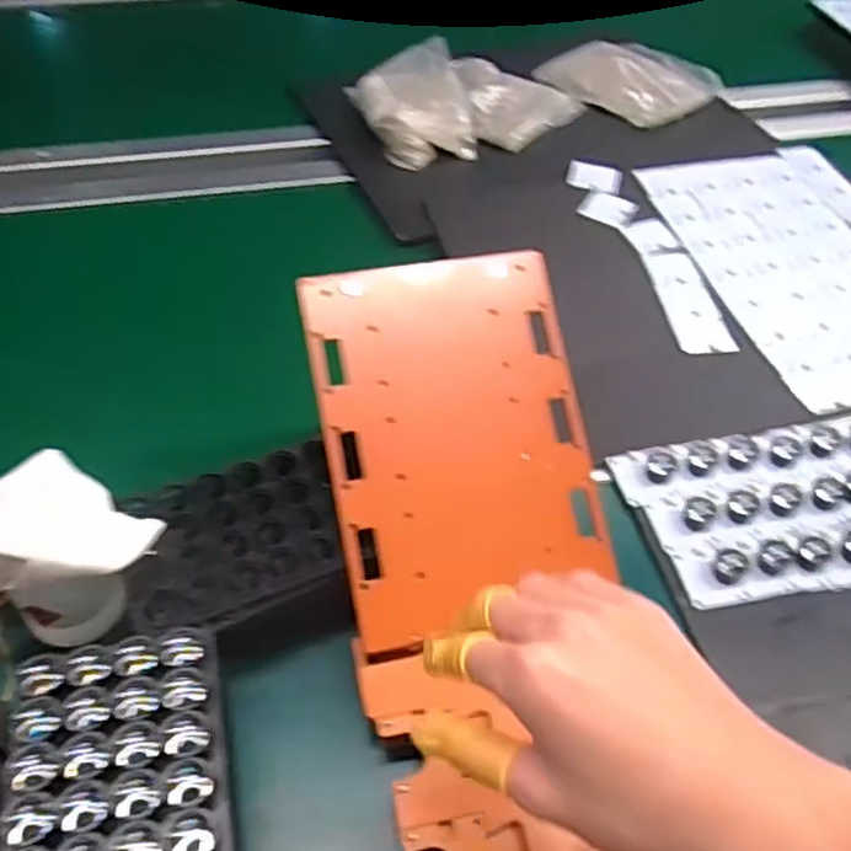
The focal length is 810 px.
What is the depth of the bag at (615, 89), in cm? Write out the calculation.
Edges: (531, 74), (723, 89)
Actual size ~ 23.9 cm
Apparent size = sqrt((723 - 531)**2 + (89 - 74)**2) = 193 px
Depth = focal length * actual size / apparent size = 810 * 23.9 / 193 = 100.3 cm
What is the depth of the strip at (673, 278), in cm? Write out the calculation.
Edges: (644, 220), (712, 354)
Actual size ~ 14.4 cm
Apparent size = sqrt((712 - 644)**2 + (354 - 220)**2) = 150 px
Depth = focal length * actual size / apparent size = 810 * 14.4 / 150 = 77.8 cm
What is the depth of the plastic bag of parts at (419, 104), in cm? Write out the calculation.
Edges: (426, 39), (473, 160)
Actual size ~ 14.8 cm
Apparent size = sqrt((473 - 426)**2 + (160 - 39)**2) = 130 px
Depth = focal length * actual size / apparent size = 810 * 14.8 / 130 = 92.2 cm
